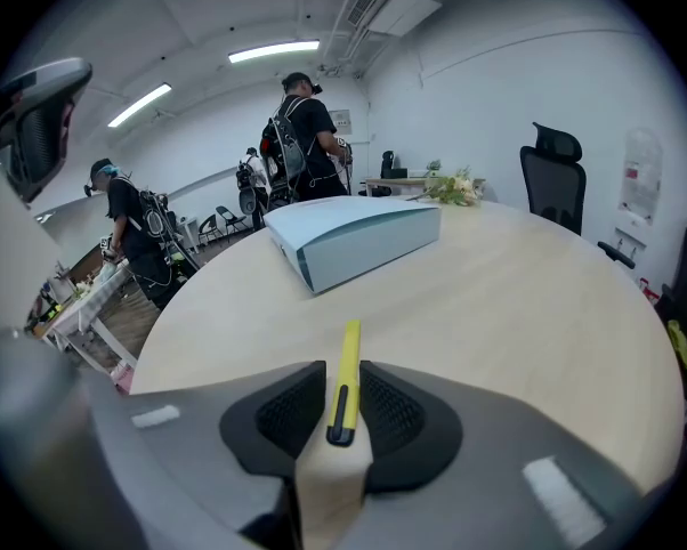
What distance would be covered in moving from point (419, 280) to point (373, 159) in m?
4.632

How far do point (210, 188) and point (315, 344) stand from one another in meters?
4.798

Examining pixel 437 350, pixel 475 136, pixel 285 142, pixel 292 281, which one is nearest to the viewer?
pixel 437 350

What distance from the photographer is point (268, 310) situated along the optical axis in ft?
0.570

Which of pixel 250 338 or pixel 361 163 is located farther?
pixel 361 163

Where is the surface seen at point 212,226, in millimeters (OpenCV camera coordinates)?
(-2862, -1066, 3172)

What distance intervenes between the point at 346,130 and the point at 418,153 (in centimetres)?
207.1

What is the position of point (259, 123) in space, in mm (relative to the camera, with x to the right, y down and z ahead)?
(-1797, -3257, 2771)

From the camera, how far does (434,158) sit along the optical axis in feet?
6.974

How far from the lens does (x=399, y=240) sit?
214mm

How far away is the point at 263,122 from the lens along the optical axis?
277.8cm

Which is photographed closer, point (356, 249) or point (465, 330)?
point (465, 330)

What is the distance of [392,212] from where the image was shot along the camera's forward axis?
192 mm

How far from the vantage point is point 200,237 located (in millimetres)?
3366

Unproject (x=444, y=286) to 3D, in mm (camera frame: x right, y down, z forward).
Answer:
(106, 13, 166)

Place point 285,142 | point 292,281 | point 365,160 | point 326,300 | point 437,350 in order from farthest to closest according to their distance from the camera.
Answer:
1. point 365,160
2. point 285,142
3. point 292,281
4. point 326,300
5. point 437,350

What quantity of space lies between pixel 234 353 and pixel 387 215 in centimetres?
21.1

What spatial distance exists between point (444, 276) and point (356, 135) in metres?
4.755

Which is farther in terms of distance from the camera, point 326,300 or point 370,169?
point 370,169

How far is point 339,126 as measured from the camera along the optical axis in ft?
10.767

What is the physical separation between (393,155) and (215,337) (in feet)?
12.539

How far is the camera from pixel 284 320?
160 mm

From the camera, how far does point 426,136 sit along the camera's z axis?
2.076 meters
